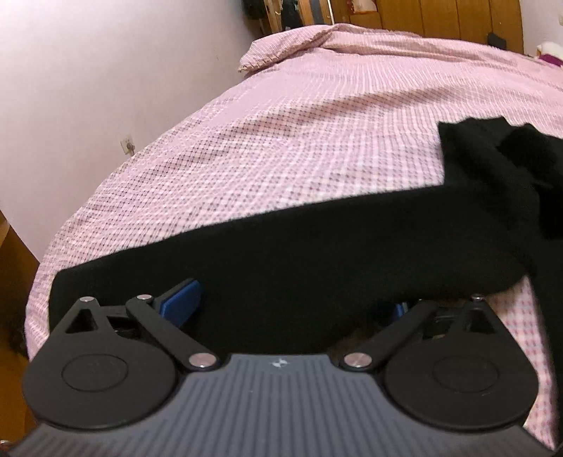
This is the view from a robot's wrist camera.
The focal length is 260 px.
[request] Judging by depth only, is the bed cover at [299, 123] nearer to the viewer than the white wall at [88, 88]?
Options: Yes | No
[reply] Yes
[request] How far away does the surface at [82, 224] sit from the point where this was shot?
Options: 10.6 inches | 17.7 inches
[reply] 10.6 inches
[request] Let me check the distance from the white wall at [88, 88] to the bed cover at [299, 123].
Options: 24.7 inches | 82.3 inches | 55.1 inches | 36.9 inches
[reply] 55.1 inches
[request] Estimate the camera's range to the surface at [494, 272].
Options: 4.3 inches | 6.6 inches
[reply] 4.3 inches
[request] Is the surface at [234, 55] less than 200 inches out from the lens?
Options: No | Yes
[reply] Yes
